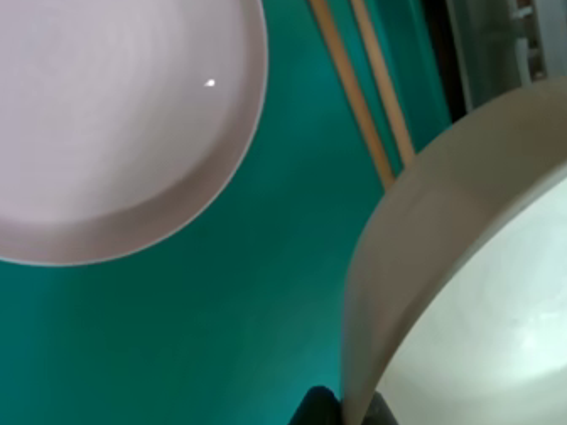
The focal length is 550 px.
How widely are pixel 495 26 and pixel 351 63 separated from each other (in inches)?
2.88

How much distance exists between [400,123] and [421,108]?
12mm

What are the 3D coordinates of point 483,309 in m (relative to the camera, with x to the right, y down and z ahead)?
(0.046, 0.022, 0.122)

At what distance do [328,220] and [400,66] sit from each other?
0.082m

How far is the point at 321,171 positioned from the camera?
269 mm

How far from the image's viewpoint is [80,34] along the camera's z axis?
0.808ft

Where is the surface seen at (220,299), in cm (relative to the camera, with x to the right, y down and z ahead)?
(-3.2, 4.5, 28.9)

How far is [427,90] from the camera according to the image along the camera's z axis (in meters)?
0.247

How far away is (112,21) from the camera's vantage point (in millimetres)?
245

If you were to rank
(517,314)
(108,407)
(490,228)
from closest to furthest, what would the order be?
1. (490,228)
2. (517,314)
3. (108,407)

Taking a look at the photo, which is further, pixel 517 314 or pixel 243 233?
pixel 243 233

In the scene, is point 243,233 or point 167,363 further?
point 167,363

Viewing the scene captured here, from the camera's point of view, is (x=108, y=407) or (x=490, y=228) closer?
(x=490, y=228)

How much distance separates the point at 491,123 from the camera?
96 millimetres

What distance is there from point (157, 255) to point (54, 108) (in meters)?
0.082

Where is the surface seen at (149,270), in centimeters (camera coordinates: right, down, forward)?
(-6.6, 2.9, 28.4)

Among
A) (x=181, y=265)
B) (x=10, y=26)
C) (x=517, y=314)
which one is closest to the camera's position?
(x=517, y=314)

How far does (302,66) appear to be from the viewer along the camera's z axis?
254mm

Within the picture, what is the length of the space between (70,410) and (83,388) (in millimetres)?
16

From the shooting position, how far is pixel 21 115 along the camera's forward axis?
25.6 cm

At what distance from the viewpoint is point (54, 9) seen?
0.244 m

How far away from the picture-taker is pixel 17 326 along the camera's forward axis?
292mm

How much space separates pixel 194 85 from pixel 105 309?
0.124 metres
